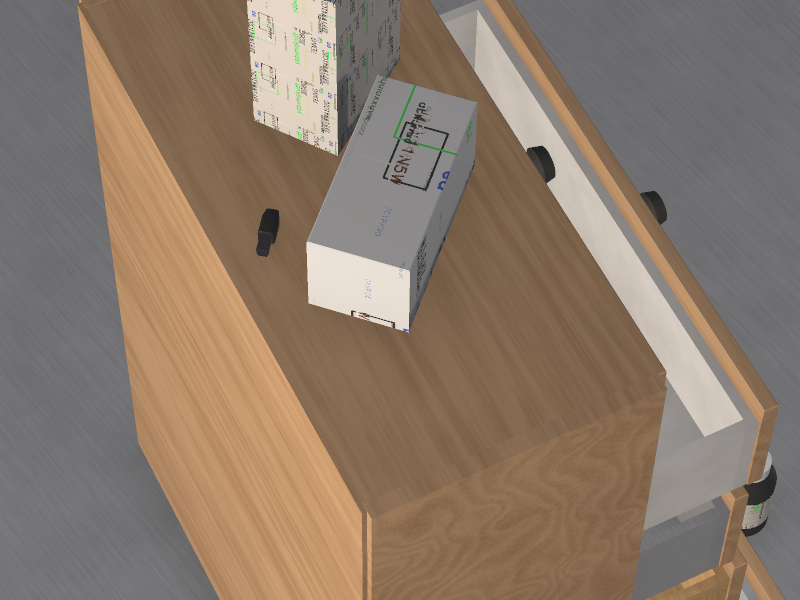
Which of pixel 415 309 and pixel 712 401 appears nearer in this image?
pixel 415 309

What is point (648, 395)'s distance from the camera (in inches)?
72.15

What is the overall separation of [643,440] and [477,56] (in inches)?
18.02

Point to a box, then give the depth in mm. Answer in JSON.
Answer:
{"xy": [391, 203], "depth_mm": 1822}

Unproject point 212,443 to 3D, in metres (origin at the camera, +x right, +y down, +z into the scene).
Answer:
(-0.140, 0.107, 2.176)

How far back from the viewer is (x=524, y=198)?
75.26 inches

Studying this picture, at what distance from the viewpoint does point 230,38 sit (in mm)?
1979

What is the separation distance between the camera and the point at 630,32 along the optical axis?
275.3cm

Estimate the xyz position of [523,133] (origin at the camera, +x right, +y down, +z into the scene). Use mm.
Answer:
(93, -126, 2202)

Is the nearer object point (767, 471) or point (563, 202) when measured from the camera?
point (563, 202)

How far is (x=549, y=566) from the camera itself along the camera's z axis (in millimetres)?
1972

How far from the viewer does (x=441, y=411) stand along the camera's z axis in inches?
71.89

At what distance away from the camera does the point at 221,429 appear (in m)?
2.119

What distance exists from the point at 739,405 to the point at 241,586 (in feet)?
1.615

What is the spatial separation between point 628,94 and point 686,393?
26.62 inches

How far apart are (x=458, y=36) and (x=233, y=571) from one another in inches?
18.25

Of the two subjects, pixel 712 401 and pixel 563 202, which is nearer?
pixel 712 401

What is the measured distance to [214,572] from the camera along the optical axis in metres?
2.405
